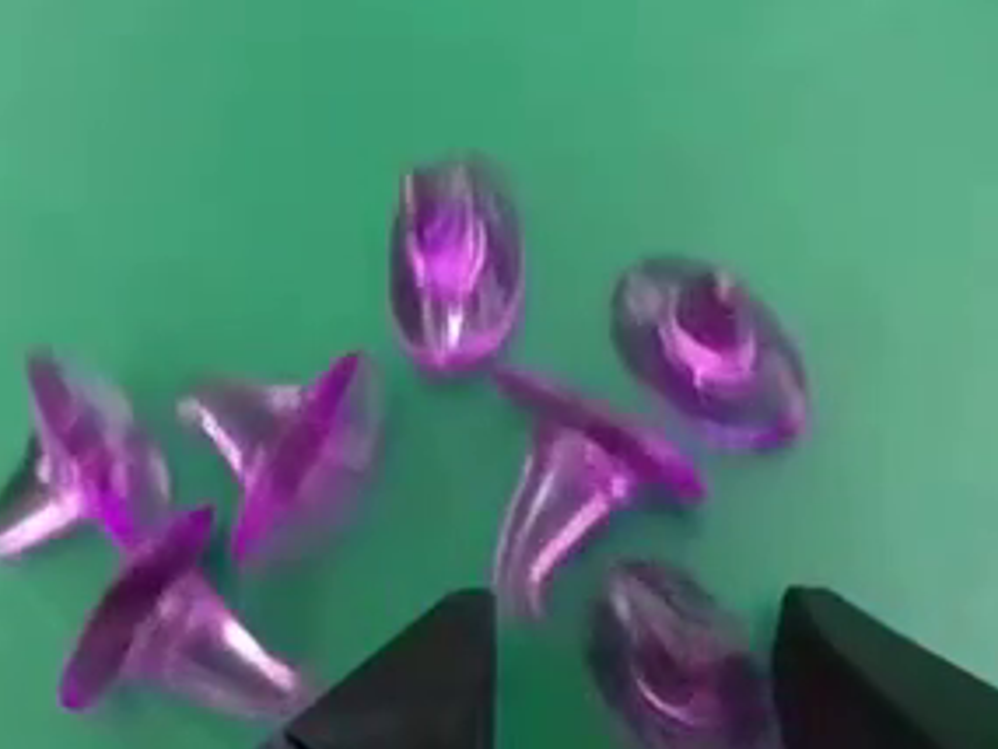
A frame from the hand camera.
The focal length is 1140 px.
[request] Is the small translucent purple trinket at (702,337) less or more of a hazard to an arm working on the right side of the view than to one on the left?
[reply] more
[request] Sliding the small translucent purple trinket at (702,337) toward the tiny purple cone-shaped trinket at (460,260)? Push it right or left, as the camera sees it?
[reply] left
